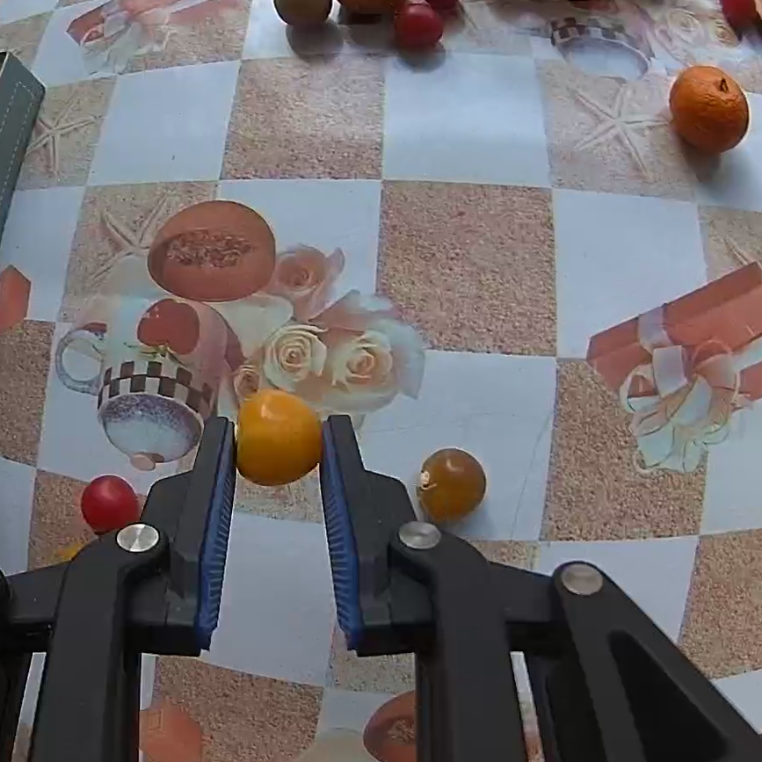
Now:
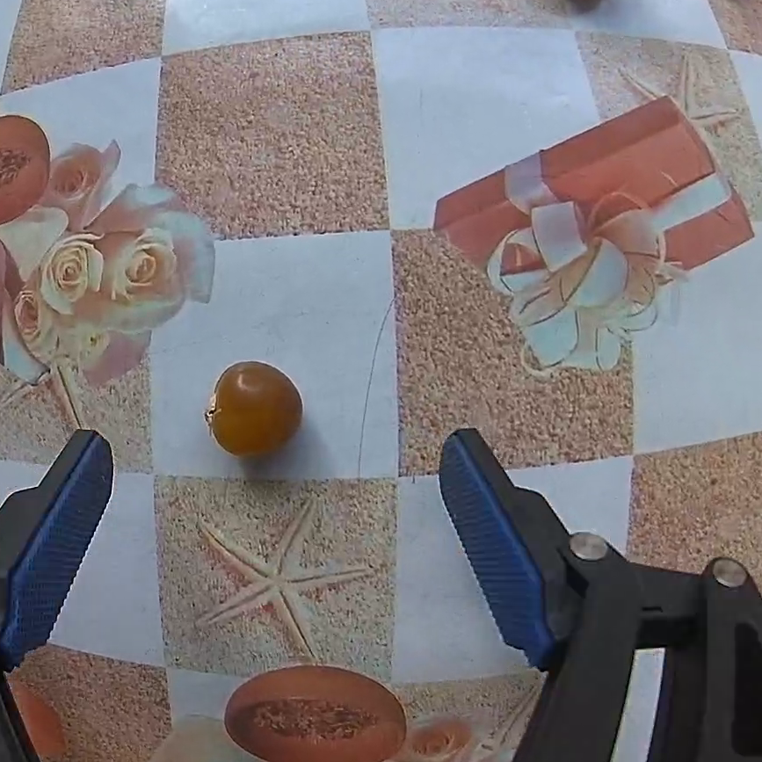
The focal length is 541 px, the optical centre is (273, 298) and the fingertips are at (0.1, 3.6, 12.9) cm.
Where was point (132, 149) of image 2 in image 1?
[355, 259]
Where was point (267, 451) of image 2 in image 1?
[457, 516]
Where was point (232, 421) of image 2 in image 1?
[440, 493]
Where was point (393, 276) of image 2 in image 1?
[555, 392]
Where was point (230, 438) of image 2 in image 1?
[434, 505]
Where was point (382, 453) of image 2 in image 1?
[530, 522]
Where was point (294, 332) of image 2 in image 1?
[480, 428]
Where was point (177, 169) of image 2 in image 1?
[395, 284]
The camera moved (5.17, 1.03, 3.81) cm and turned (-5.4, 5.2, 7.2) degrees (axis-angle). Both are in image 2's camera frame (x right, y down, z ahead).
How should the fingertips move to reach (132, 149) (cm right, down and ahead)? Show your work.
Same point in image 1: (355, 259)
Lens distortion: small
With the camera's turn undone = (355, 259) rotated by (5.4, -5.2, -7.2) degrees = (297, 201)
Parallax in x = 297 - 132 = 165 px
Pixels from centre = 297 - 273 = 24 px
Depth = (focal length × move right - pixels from centre × move ahead) / parallax = (541 × 5.17 - 24 × 3.81) / 165 = (2796.97 - 91.44) / 165 = 2705.53 / 165 = 16.4 cm
Right of the camera ≈ -4.5 cm
Down from the camera ≈ -4.8 cm
Offset = (right, down, depth) - fingertips = (-4.5, -4.8, 16.4) - (0.1, 3.6, 12.9) = (-4.6, -8.4, 3.5) cm
Would the fingertips close on that exact spot? no
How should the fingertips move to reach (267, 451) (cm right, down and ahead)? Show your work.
Same point in image 1: (457, 516)
Lens distortion: too large to triangulate
Depth by eye ≈ 12.4 cm
Right of the camera = (x - centre x) × depth / focal length = (267 - 273) × 12.4 / 541 = -0.1 cm
Down from the camera = (y - centre y) × depth / focal length = (451 - 298) × 12.4 / 541 = 3.5 cm
Offset = (right, down, depth) - fingertips = (-0.1, 3.5, 12.4) - (0.1, 3.6, 12.9) = (-0.2, -0.1, -0.5) cm
Would the fingertips close on that exact spot? yes
